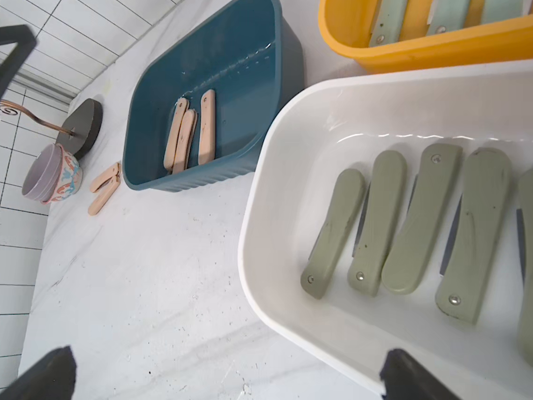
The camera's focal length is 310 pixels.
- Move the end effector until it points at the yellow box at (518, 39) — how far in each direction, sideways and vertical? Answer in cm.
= 14.9 to the right, 7.9 up
